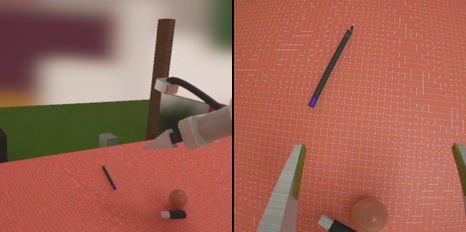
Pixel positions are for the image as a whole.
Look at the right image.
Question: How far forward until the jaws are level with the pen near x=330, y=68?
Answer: Around 145 millimeters

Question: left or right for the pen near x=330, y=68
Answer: Left

